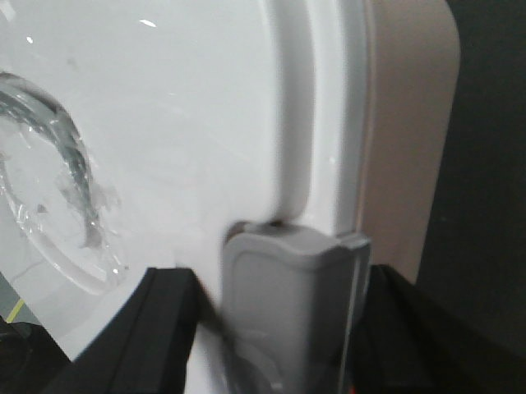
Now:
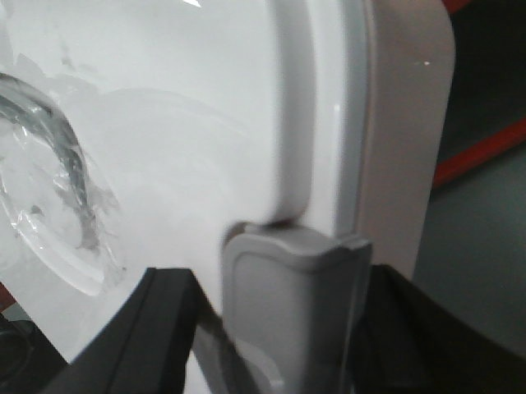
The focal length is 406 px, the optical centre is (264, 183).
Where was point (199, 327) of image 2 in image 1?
[200, 326]
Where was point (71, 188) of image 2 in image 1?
[76, 187]
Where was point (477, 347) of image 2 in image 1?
on the gripper
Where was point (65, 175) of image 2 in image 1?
[69, 174]
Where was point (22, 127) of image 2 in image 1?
[29, 127]
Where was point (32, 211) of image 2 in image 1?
[38, 210]
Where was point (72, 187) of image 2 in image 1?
[76, 186]
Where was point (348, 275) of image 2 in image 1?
[346, 274]
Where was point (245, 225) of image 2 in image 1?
[244, 224]
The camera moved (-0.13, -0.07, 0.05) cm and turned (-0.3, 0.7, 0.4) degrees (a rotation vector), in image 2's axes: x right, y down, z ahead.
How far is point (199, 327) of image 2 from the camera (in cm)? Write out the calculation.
In image 1: (200, 326)
Lens distortion: small
Corrected for the turn = (200, 326) rotated by (0.3, -0.7, -0.4) degrees = (196, 324)
Disparity in x = 196 - 199 = -3 px, too small to triangulate
Depth by eye ≈ 11.5 cm
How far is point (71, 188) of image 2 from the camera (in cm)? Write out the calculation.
In image 1: (76, 187)
Lens distortion: small
Corrected for the turn = (76, 187) rotated by (0.3, -0.7, -0.4) degrees = (70, 186)
Disparity in y = 186 - 188 = -2 px, too small to triangulate
Depth by eye ≈ 18.0 cm
